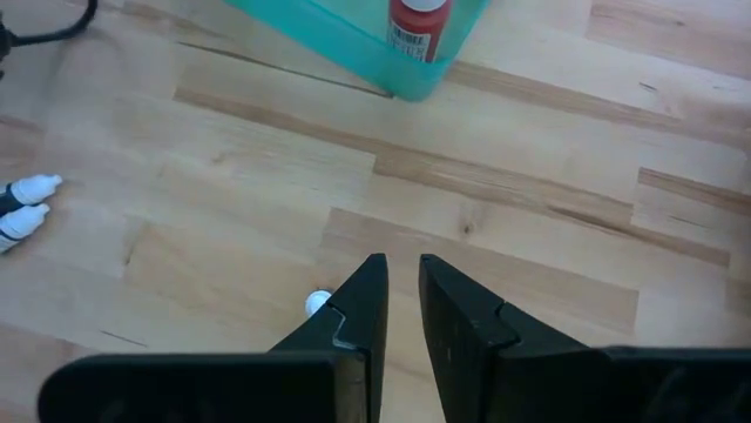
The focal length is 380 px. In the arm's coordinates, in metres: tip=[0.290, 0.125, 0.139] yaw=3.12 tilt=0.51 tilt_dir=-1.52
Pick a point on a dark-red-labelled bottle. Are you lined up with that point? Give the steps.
Dark-red-labelled bottle: pixel (418, 17)
Where the gripper would land: (399, 271)
Offset right in the picture ≈ 0.010 m
Offset up in the picture ≈ 0.132 m
Picture right, in the arm's axes = (cos(yaw), sin(yaw)) = (cos(3.12), sin(3.12)) = (-1.000, 0.022)
Picture up, in the arm's axes = (-sin(yaw), cos(yaw)) = (-0.022, -1.000)
Move = offset right × picture right + offset up × picture up = 0.010 × (-1.000, 0.022) + 0.132 × (-0.022, -1.000) = (-0.013, -0.132) m
Goal = tip + move = (0.290, 0.125) + (-0.013, -0.132) = (0.277, -0.007) m
Distance to move = √((-0.013)² + (-0.132)²) = 0.133 m
Lined up (within 0.02 m)? 0.133 ≥ 0.02, so no
